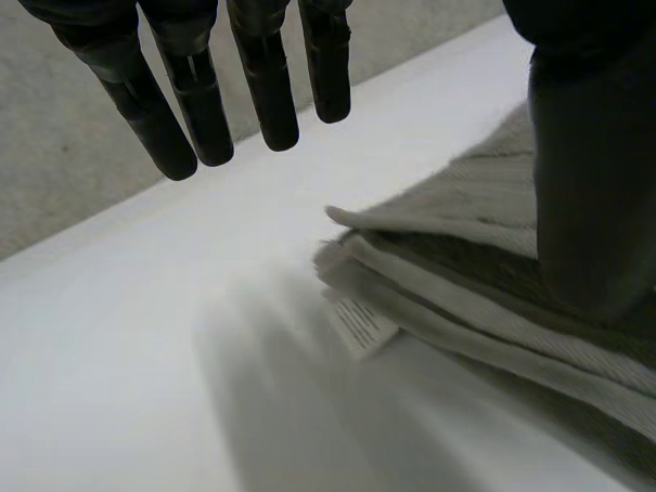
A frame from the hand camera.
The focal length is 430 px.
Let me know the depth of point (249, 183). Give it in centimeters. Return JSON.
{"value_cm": 49.5}
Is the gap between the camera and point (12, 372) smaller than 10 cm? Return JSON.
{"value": false}
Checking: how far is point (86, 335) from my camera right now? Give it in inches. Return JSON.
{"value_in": 12.9}
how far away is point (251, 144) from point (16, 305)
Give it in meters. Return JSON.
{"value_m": 0.369}
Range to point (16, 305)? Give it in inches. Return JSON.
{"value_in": 16.8}
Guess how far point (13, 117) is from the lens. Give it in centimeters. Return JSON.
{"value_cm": 56.8}
